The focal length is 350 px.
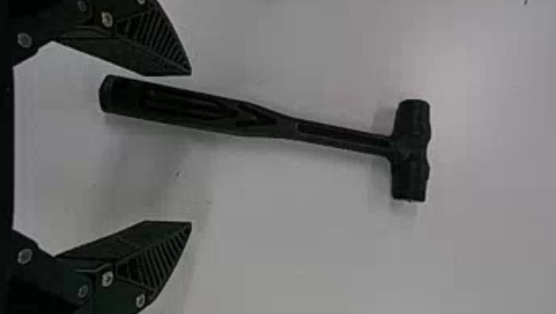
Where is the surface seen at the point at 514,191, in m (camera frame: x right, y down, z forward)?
(0.197, 0.029, 0.277)

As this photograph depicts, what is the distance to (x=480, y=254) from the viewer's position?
0.26 metres

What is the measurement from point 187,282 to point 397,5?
246mm

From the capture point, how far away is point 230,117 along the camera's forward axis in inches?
8.07

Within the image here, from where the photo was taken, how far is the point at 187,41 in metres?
0.22

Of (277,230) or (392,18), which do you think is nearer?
(277,230)

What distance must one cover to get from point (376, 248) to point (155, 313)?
14.0 centimetres

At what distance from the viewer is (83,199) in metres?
0.20

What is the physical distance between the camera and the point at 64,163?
0.636 feet

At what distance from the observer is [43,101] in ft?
0.64

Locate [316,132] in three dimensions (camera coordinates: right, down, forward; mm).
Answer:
(24, -15, 218)

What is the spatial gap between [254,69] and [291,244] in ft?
0.37

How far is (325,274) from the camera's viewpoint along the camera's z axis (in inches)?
8.88

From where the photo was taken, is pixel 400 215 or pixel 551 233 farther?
pixel 551 233

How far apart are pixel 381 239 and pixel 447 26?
0.605 feet

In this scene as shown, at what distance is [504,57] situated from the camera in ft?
0.96

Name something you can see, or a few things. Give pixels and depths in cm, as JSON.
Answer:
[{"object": "hammer", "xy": [269, 122], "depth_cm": 20.9}]

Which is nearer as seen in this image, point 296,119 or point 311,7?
point 296,119
